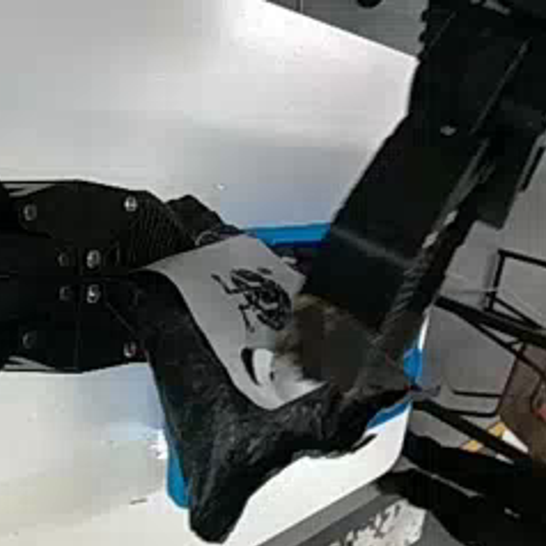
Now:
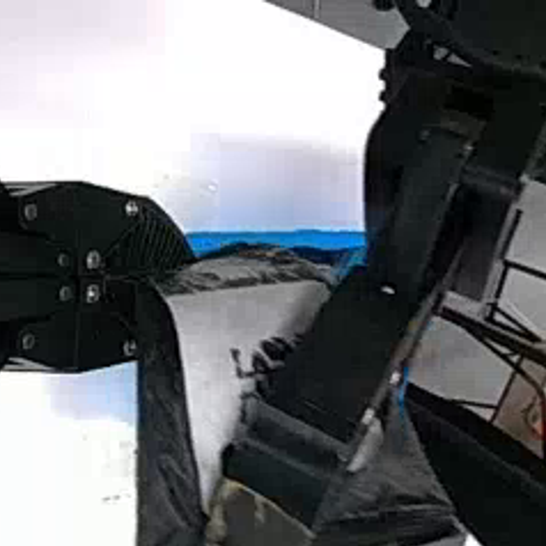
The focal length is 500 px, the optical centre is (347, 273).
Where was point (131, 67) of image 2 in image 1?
[138, 71]
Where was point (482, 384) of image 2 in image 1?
[485, 373]
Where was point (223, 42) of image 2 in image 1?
[225, 42]
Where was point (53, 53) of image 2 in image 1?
[62, 60]
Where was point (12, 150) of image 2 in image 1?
[26, 157]
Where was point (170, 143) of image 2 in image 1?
[178, 144]
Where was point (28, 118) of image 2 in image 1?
[40, 125]
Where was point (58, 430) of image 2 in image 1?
[82, 432]
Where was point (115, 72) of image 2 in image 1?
[122, 76]
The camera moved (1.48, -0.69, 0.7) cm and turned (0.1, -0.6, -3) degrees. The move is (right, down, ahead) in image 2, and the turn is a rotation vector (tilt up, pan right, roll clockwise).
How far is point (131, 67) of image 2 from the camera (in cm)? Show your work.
Same point in image 1: (138, 71)
Lens distortion: small
Corrected for the turn = (138, 71) rotated by (-0.1, 0.6, 3) degrees = (155, 62)
Disparity in x = 155 − 131 = 24 px
Pixels from centre = 155 − 347 = -192 px
Depth = (focal length × move right − pixels from centre × move ahead) ÷ disparity = (500 × 1.48 − (-192) × 0.7) ÷ 24 = (740 − (-134.4)) ÷ 24 = 874.4 ÷ 24 = 36.4 cm
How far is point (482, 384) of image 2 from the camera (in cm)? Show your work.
Same point in image 1: (485, 373)
Lens distortion: small
Corrected for the turn = (485, 373) rotated by (-0.1, 0.6, 3) degrees = (485, 381)
Disparity in x = 485 − 482 = 3 px, too small to triangulate
Estimated depth ≈ 266.1 cm
